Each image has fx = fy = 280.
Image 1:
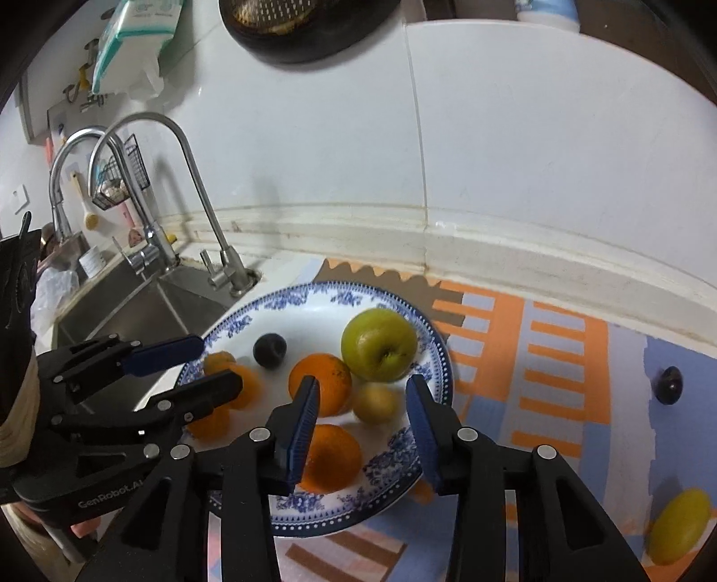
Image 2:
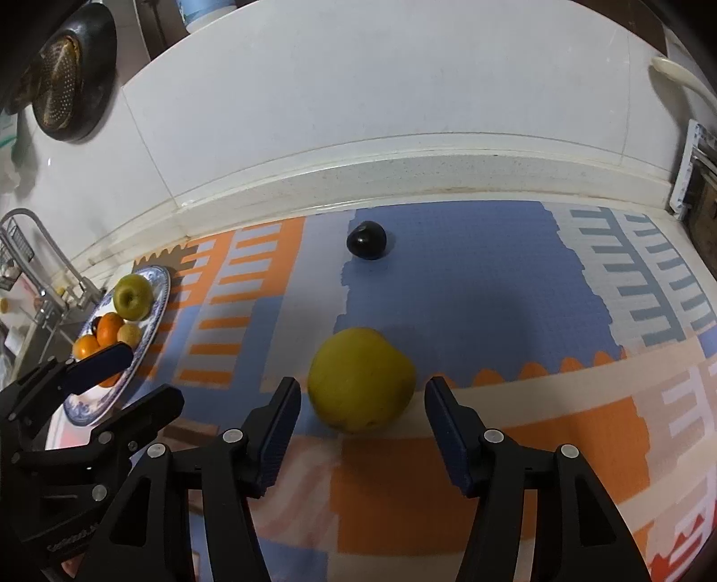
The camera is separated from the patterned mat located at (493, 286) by 175 mm.
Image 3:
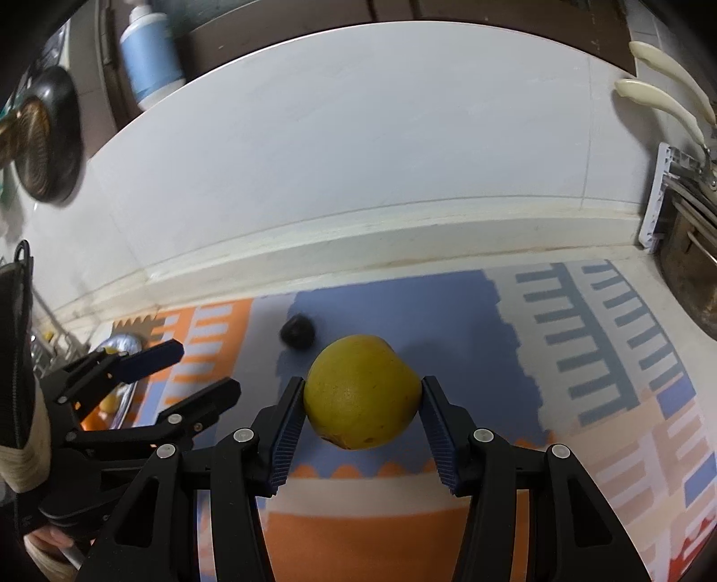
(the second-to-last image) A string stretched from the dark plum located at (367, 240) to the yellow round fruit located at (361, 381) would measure 123 mm.
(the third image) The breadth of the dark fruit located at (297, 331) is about 30 mm.
